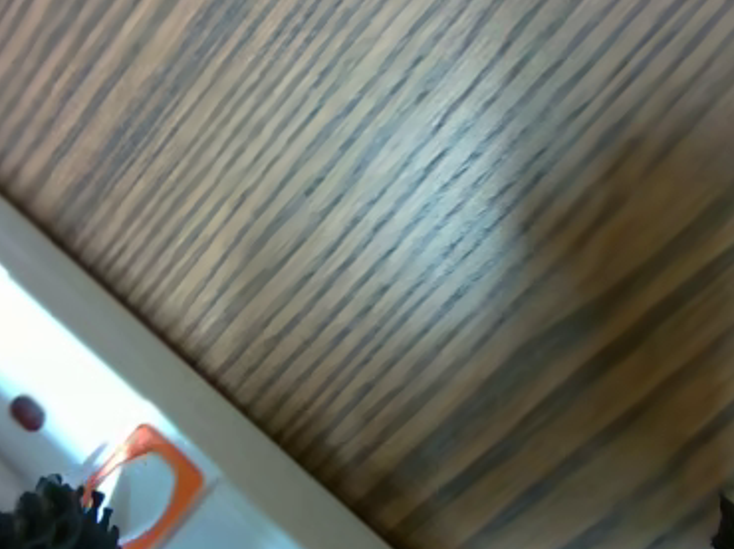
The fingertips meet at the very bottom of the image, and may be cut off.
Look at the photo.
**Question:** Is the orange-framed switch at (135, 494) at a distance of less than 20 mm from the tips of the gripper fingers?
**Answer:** No.

